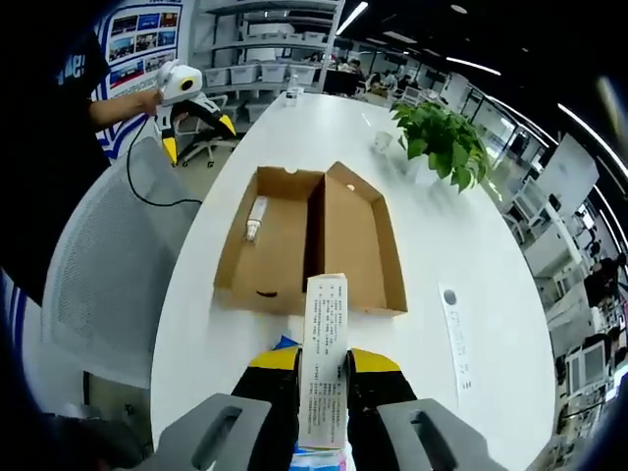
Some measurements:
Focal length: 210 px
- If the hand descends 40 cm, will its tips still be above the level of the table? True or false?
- false
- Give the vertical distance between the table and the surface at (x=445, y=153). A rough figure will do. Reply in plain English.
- Measured up from the table, the surface at (x=445, y=153) is at 17 cm.
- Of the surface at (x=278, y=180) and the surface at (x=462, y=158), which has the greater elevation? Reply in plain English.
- Of the surface at (x=278, y=180) and the surface at (x=462, y=158), the surface at (x=462, y=158) is higher.
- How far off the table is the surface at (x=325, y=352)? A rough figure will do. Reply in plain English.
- The surface at (x=325, y=352) is 22 cm above the table.
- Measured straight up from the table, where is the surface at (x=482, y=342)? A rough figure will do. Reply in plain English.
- Measured up from the table, the surface at (x=482, y=342) is at 0 cm.
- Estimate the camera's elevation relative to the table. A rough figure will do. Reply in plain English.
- The camera is 34 cm above the table.
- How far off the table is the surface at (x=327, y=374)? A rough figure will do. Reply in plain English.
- The surface at (x=327, y=374) is 22 cm above the table.
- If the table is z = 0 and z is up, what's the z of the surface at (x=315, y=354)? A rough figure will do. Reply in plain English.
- Measured up from the table, the surface at (x=315, y=354) is at 22 cm.
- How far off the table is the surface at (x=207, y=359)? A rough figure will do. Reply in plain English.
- The surface at (x=207, y=359) is 0 cm above the table.
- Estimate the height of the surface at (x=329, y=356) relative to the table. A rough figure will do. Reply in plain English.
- The surface at (x=329, y=356) is 22 cm above the table.
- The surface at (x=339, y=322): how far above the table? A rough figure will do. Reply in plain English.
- The surface at (x=339, y=322) is 22 cm above the table.
